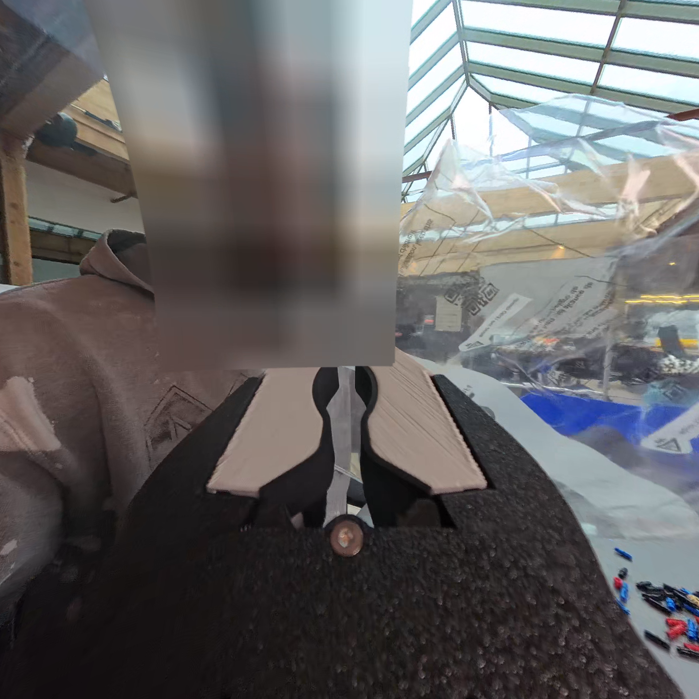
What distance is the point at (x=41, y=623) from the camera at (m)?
0.25 metres
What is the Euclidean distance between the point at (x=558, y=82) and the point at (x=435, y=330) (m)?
7.20 metres
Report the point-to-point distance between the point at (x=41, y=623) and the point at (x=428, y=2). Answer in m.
6.60 metres
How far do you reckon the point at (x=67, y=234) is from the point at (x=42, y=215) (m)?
0.63 metres
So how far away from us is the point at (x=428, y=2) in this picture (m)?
4.15 metres
